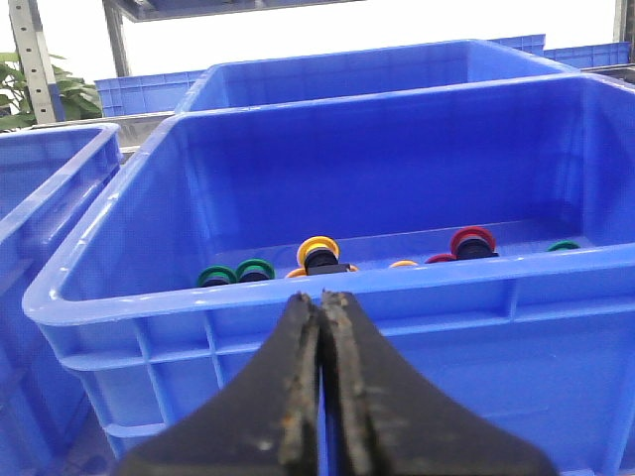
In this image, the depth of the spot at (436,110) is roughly 49.0 cm.
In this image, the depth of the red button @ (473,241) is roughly 42.4 cm.
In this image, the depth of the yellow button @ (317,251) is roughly 42.5 cm.
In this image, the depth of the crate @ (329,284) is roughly 20.7 cm.
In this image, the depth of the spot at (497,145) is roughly 51.1 cm.
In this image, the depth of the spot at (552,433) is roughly 26.1 cm.
